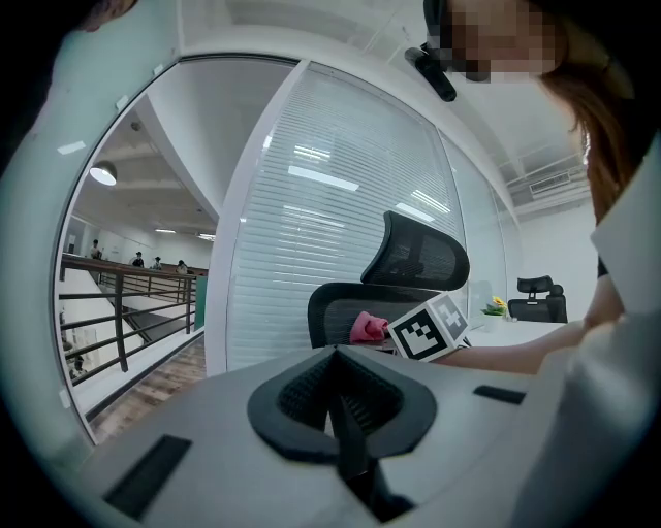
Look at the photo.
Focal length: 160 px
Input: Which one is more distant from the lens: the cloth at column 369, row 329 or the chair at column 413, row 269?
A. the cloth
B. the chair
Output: B.
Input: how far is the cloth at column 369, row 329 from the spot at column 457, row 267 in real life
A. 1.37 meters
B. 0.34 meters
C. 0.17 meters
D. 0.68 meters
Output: B.
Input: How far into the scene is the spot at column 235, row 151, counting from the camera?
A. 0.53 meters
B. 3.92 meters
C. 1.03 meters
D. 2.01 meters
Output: D.
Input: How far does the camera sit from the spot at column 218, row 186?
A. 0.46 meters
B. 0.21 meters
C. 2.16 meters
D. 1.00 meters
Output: C.
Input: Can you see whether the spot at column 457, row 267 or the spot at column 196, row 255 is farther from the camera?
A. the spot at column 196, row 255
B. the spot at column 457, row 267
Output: A.
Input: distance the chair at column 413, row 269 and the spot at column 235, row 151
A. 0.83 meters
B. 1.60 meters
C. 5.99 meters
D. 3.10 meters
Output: D.
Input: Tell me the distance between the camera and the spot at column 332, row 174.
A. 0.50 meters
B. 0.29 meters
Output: A.
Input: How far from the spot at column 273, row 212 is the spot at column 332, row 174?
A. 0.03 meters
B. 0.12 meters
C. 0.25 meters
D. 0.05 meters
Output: C.
